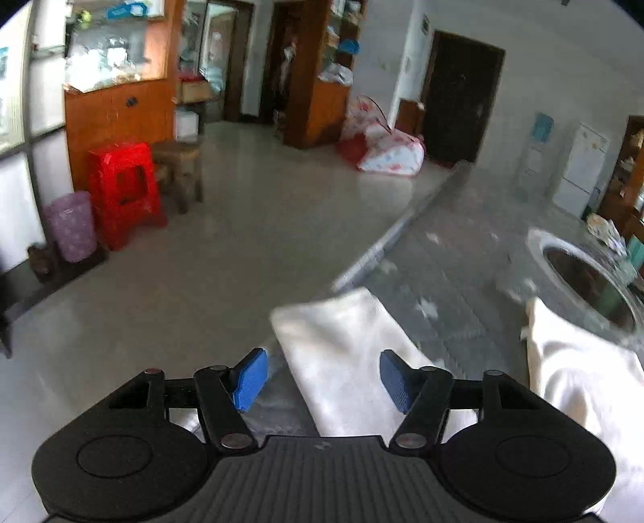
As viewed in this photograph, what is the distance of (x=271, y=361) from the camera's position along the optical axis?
181mm

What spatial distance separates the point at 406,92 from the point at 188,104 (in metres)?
2.761

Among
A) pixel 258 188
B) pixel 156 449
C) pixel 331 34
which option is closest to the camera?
pixel 156 449

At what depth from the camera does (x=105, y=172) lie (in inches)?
40.91

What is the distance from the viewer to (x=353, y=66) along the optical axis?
2981mm

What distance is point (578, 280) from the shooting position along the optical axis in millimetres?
366

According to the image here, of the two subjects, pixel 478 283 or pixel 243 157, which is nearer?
pixel 478 283

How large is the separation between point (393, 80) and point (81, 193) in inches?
132.95

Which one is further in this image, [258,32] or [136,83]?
[258,32]

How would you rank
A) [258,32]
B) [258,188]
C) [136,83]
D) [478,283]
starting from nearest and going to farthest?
[478,283]
[136,83]
[258,188]
[258,32]

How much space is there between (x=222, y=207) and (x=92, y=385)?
52.65 inches

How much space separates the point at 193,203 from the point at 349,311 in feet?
6.111

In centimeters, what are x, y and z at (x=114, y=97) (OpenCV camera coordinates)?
(-114.4, -100.6, 108.6)

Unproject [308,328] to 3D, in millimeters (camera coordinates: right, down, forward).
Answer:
(-10, 30, 192)

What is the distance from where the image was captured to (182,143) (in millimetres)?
1554

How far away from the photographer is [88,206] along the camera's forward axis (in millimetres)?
1002

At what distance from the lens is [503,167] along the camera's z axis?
3466mm

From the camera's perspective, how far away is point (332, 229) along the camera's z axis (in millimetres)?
1755

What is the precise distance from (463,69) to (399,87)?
125.1 centimetres

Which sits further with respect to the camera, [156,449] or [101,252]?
[101,252]

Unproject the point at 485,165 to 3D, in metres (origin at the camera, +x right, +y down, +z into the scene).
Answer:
(2.326, -1.689, 3.627)

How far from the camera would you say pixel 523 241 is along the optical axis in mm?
422

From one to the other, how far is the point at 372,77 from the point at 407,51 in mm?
588
